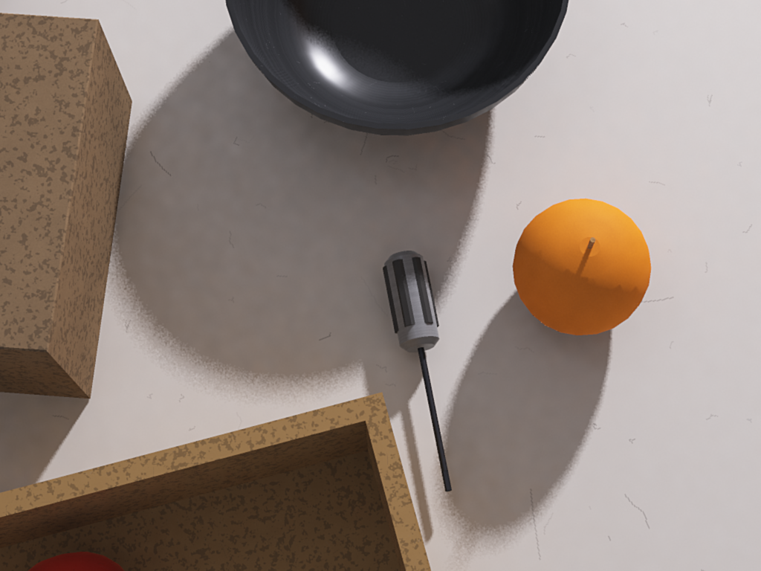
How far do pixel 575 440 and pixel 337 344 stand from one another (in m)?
0.130

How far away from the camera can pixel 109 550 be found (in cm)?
69.4

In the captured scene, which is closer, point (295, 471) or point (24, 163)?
point (24, 163)

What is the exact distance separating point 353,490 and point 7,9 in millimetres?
330

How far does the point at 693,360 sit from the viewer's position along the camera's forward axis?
0.724 meters

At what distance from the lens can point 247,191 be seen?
0.752m

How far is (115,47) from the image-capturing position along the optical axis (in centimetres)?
77.8

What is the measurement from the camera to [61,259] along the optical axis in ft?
2.107

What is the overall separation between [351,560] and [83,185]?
22.2 centimetres

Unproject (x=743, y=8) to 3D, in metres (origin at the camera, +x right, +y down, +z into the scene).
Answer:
(0.200, -0.152, 0.782)

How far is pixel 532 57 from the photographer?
0.727 m

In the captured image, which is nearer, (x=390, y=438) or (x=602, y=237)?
(x=390, y=438)

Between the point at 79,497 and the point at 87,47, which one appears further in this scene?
the point at 87,47

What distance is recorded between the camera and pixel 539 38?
0.735 metres

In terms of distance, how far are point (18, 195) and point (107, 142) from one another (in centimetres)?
7.7

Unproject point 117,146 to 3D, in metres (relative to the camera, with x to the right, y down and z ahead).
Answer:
(-0.137, -0.072, 0.740)

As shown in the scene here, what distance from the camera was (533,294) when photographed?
68.8 cm

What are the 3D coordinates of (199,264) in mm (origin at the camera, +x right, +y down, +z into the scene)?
(-94, -11, 741)

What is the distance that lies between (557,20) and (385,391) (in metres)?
0.205

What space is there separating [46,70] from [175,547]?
23.8 centimetres

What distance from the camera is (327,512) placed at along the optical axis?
2.293ft
